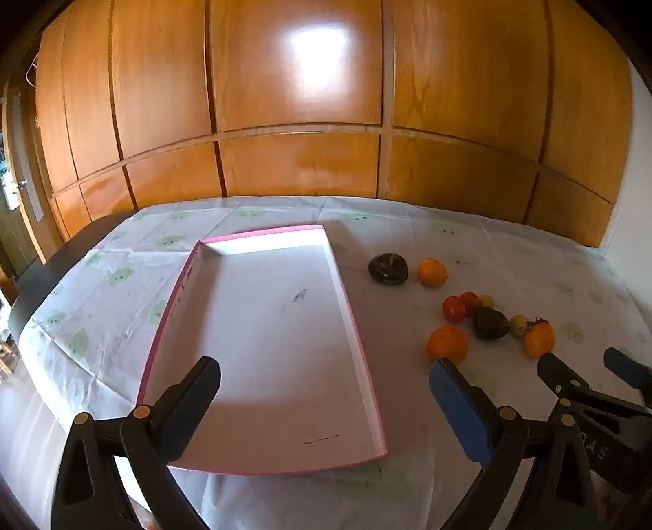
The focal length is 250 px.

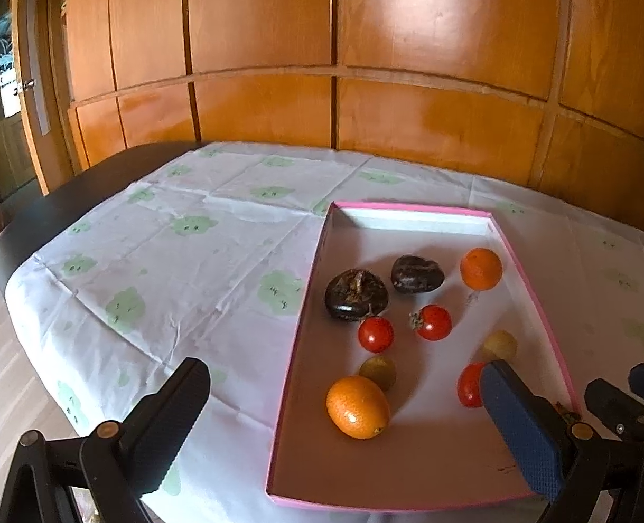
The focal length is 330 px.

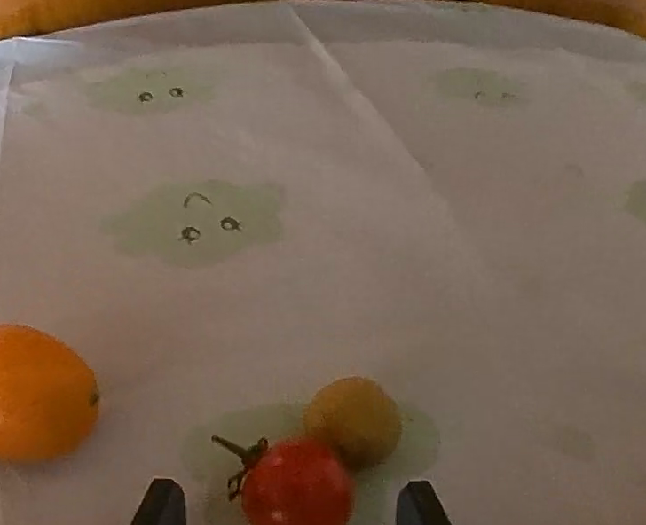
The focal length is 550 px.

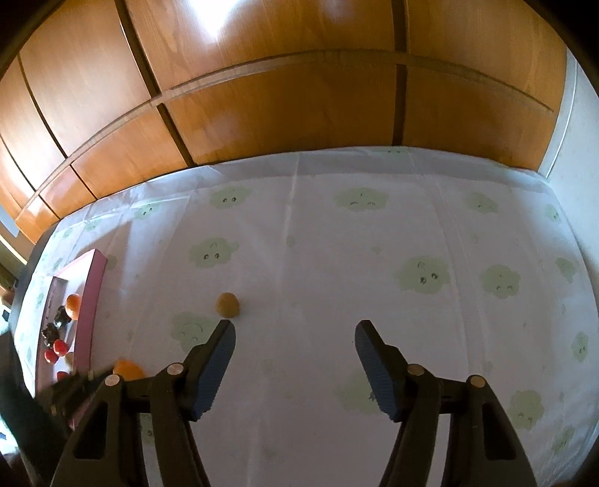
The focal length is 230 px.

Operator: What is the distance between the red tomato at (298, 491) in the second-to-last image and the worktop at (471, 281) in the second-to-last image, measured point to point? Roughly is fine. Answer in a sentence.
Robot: Measured in 3D, the distance from the red tomato at (298, 491) in the second-to-last image to the worktop at (471, 281) in the second-to-last image is 4 inches.
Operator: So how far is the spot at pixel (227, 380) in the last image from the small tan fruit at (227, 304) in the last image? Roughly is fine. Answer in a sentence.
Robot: The real-world distance between the spot at pixel (227, 380) in the last image and the small tan fruit at (227, 304) in the last image is approximately 3 inches.
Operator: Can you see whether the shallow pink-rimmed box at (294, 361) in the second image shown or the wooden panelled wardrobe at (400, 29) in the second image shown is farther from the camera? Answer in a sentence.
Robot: Seen from the camera, of the shallow pink-rimmed box at (294, 361) in the second image shown and the wooden panelled wardrobe at (400, 29) in the second image shown the further one is the wooden panelled wardrobe.
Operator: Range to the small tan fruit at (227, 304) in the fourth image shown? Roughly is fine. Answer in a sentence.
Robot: From the lens, the small tan fruit at (227, 304) in the fourth image shown is about 8 inches away.
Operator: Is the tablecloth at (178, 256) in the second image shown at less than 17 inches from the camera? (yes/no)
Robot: yes
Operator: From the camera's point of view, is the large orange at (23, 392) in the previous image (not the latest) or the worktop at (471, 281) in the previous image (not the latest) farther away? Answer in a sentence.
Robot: Out of the worktop at (471, 281) in the previous image (not the latest) and the large orange at (23, 392) in the previous image (not the latest), the one further from the camera is the worktop.
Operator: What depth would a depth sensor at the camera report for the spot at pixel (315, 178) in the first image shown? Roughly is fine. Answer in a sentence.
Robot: The spot at pixel (315, 178) in the first image shown has a depth from the camera of 20 inches.
